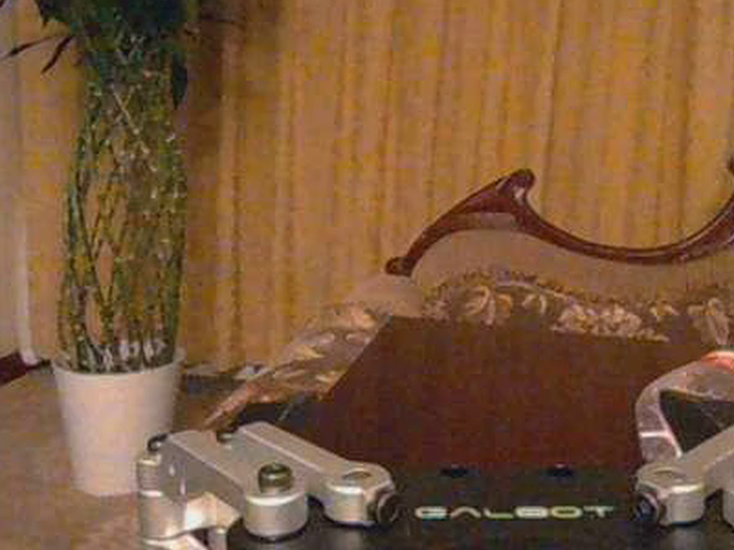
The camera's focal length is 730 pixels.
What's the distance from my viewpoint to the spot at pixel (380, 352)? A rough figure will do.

The spot at pixel (380, 352) sits about 65 centimeters away.

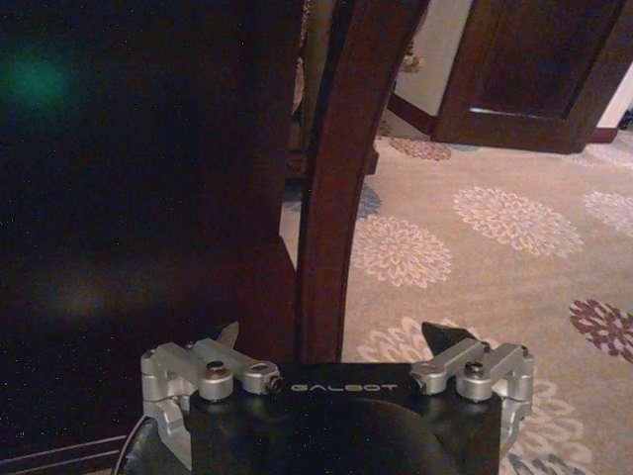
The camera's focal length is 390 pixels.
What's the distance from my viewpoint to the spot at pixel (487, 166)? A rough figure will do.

The spot at pixel (487, 166) sits about 172 centimeters away.

